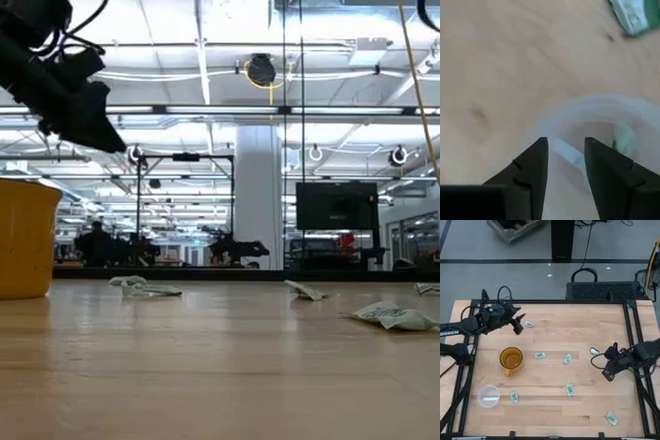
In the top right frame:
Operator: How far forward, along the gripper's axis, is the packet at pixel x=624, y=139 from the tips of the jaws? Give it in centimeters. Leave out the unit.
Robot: 4.6
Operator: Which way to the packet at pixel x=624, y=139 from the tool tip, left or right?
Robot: right
